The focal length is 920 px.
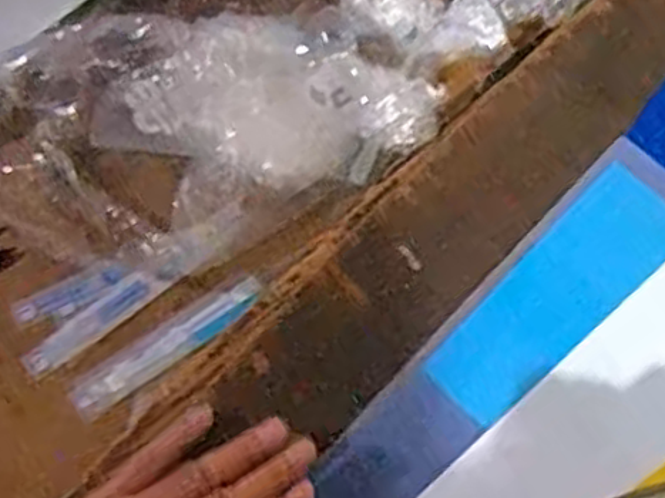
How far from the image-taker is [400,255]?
0.56m

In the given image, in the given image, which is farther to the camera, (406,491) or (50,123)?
(50,123)

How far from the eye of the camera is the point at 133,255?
579 mm

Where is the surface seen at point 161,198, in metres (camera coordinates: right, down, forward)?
(-0.110, -0.033, 0.596)

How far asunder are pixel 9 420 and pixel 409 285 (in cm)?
25.5

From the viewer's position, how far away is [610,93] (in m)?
0.58

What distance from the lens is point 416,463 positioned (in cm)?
50.8

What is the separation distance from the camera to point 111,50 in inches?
22.82

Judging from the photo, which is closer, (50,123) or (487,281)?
(487,281)

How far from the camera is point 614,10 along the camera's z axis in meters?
0.60

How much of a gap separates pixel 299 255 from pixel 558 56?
0.21 meters

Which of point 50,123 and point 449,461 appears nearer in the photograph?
point 449,461

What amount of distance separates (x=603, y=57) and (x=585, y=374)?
0.688 feet

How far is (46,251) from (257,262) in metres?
0.13

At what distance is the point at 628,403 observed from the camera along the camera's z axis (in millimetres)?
523

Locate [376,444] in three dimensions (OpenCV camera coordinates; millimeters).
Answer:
(24, 107, 505)

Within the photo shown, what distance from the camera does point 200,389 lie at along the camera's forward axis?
1.773 feet

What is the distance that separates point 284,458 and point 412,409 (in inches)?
3.06

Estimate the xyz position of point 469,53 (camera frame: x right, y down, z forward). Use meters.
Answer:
(0.093, -0.133, 0.621)

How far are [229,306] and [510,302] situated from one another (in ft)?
0.58

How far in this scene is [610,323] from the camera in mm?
539
